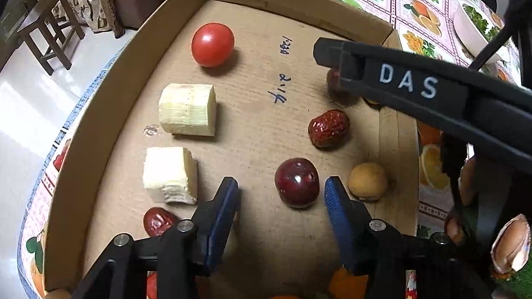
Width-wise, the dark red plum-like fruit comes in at 0.025 m.
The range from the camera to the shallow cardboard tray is 0.127 m.
